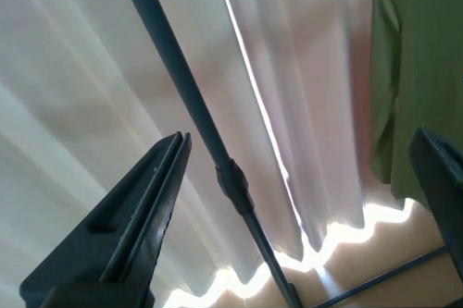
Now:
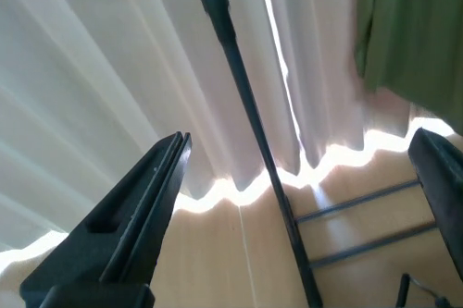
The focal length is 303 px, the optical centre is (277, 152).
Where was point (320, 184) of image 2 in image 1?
[325, 266]
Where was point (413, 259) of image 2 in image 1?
out of view
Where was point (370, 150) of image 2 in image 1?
[371, 224]
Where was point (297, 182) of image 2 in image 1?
[302, 267]
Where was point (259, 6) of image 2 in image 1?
[261, 129]
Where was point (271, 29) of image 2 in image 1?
[273, 145]
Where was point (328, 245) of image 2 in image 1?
out of view
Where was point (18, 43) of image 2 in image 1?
[15, 190]
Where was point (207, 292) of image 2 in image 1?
out of view
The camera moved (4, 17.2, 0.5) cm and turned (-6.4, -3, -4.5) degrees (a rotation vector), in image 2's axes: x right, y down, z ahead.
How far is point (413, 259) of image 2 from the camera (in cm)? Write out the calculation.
Same point in image 1: out of view, so can't triangulate
Estimated depth: about 85.0 cm
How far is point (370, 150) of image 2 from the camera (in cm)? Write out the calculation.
Same point in image 1: (371, 224)
Lens distortion: small
With the camera's turn undone = (371, 224) rotated by (6.4, 3, 4.5) degrees = (382, 198)
Disparity in y = 198 - 150 = 48 px
Pixels from centre = 198 - 152 = 46 px
Depth = (focal length * move down - pixels from centre * move ahead) / disparity = (303 * 17.2 - 46 * 0.5) / 48 = (5211.6 - 23) / 48 = 5188.6 / 48 = 108.1 cm
